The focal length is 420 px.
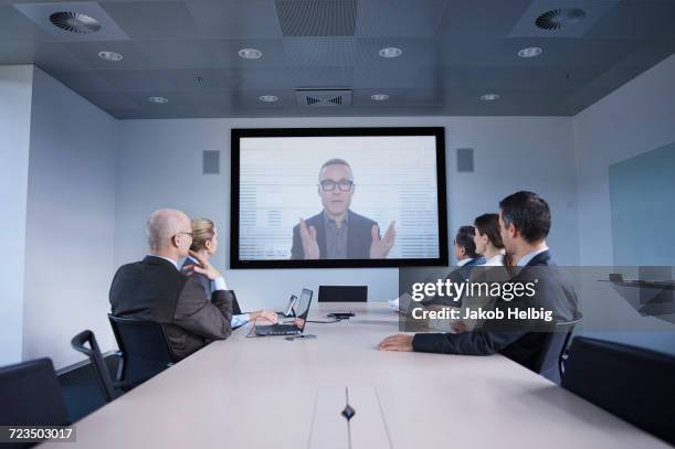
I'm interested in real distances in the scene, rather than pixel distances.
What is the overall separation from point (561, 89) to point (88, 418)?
5470 millimetres

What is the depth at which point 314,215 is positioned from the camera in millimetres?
5848

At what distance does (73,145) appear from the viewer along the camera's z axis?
192 inches

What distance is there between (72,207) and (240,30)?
114 inches

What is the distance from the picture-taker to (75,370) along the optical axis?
4.62m

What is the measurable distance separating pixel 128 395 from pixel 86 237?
4.68 metres

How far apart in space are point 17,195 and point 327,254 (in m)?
3.48

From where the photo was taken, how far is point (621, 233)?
4953 millimetres

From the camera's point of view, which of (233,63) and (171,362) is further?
(233,63)

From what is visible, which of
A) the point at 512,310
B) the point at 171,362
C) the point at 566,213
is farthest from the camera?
the point at 566,213

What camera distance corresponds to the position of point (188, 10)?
3.32 m

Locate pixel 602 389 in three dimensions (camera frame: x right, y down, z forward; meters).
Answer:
(0.68, 0.42, 1.09)

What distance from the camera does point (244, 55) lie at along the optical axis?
407 cm

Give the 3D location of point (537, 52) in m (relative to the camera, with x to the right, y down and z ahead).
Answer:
(1.91, -1.65, 4.05)

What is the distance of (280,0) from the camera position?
10.5ft

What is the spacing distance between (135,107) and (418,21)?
378 cm

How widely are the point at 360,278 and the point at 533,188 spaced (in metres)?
2.69

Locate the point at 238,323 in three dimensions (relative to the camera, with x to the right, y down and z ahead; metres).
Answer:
(-0.59, 0.59, 2.51)

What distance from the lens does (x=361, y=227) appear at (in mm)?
5816

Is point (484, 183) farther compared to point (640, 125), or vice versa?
point (484, 183)

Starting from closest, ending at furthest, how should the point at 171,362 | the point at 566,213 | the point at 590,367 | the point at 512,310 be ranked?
the point at 590,367, the point at 512,310, the point at 171,362, the point at 566,213

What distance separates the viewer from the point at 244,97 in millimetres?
5086

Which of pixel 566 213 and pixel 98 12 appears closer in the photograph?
pixel 98 12
